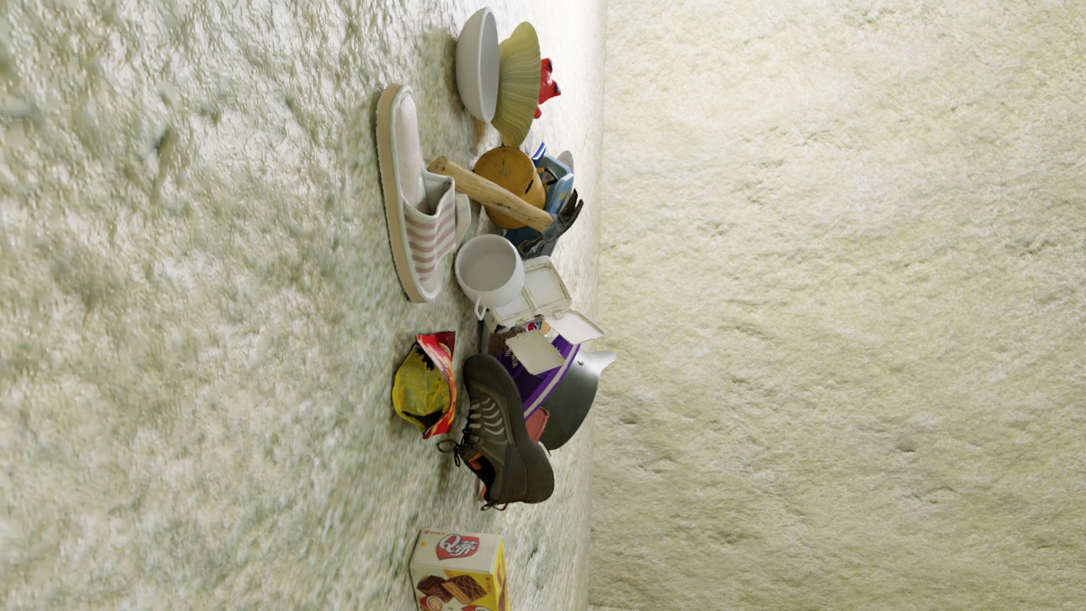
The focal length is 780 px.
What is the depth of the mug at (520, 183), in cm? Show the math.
Edge pixels: (508, 146), (508, 229)
Physical size ≈ 12.5 cm
Size in the image = 229 − 146 = 83 px
Distance from the camera = focal length × physical size / size in the image = 780 × 12.5 / 83 = 117.5 cm
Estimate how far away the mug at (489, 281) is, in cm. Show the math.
Edge pixels: (472, 238), (508, 304)
Physical size ≈ 10.6 cm
Size in the image = √((508 − 472)² + (304 − 238)²) = 75 px
Distance from the camera = focal length × physical size / size in the image = 780 × 10.6 / 75 = 110.2 cm
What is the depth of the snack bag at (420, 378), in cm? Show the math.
Edge pixels: (423, 334), (426, 439)
Physical size ≈ 13.0 cm
Size in the image = √((426 − 423)² + (439 − 334)²) = 105 px
Distance from the camera = focal length × physical size / size in the image = 780 × 13.0 / 105 = 96.6 cm
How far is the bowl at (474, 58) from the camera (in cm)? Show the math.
Edge pixels: (485, 7), (485, 122)
Physical size ≈ 15.6 cm
Size in the image = 122 − 7 = 115 px
Distance from the camera = focal length × physical size / size in the image = 780 × 15.6 / 115 = 105.8 cm
